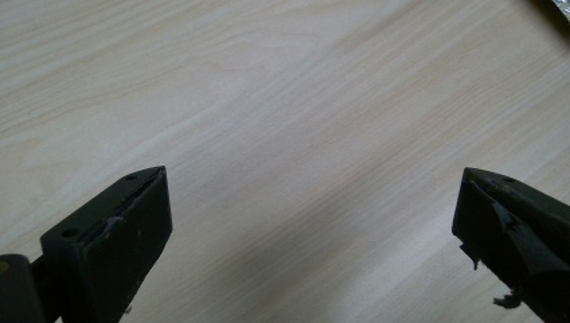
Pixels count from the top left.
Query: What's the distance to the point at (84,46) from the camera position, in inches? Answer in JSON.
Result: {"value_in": 6.2}
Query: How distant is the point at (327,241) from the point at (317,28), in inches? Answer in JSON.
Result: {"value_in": 4.7}
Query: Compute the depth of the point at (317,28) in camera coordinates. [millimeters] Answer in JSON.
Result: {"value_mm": 170}
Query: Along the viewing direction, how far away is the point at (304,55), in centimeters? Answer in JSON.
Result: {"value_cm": 16.5}
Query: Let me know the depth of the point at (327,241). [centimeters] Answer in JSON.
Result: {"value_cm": 14.0}
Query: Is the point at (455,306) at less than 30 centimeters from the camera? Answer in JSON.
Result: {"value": true}
